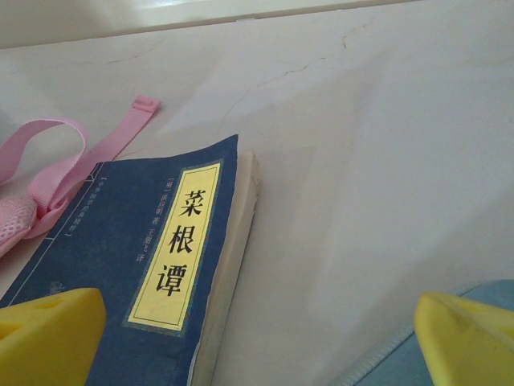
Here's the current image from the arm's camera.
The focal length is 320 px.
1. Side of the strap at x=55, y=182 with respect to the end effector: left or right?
left
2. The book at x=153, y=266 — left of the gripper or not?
yes
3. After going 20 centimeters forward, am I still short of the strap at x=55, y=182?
no
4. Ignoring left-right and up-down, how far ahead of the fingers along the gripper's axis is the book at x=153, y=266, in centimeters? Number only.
6
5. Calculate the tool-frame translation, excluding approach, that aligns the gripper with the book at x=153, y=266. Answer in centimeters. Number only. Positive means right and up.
[-6, -4]
